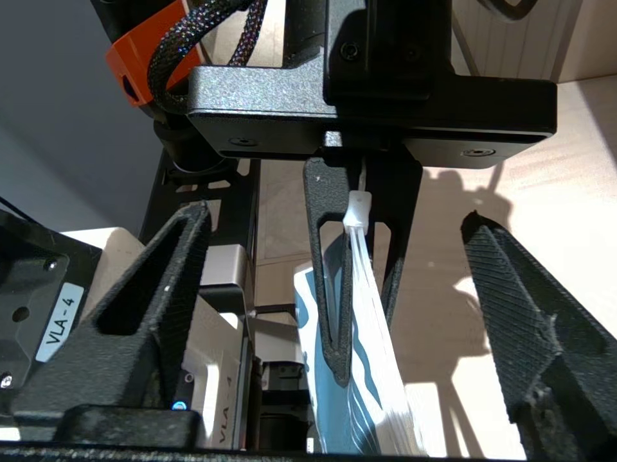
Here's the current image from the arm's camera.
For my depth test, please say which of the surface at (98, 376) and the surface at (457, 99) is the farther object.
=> The surface at (457, 99)
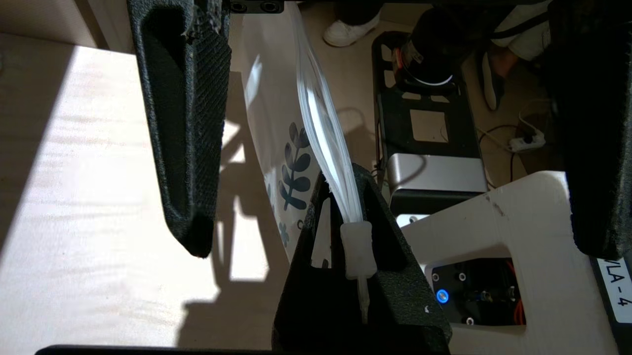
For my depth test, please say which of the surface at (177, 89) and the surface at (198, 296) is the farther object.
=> The surface at (198, 296)
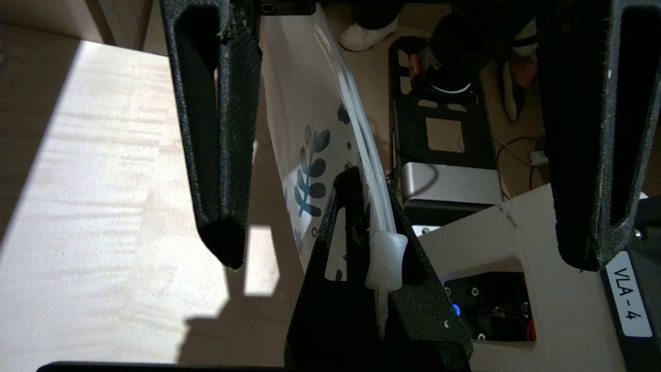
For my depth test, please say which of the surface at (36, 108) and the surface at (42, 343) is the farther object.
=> The surface at (36, 108)
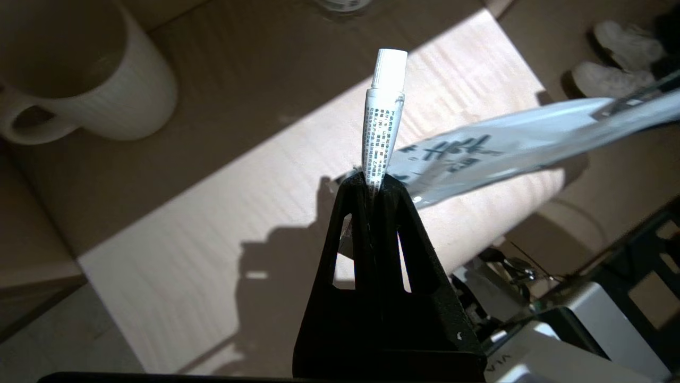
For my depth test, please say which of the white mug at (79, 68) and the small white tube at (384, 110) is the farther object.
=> The white mug
